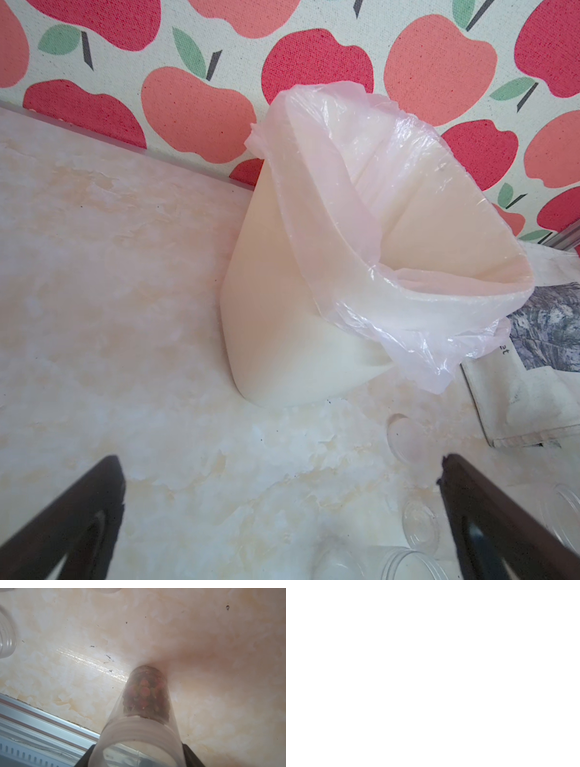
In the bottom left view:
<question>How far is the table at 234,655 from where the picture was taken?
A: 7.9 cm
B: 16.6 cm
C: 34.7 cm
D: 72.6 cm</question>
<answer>B: 16.6 cm</answer>
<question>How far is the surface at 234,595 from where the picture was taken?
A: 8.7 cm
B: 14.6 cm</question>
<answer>B: 14.6 cm</answer>
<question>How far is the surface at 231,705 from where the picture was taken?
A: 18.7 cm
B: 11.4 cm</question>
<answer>A: 18.7 cm</answer>
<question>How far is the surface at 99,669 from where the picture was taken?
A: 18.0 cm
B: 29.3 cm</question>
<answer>A: 18.0 cm</answer>
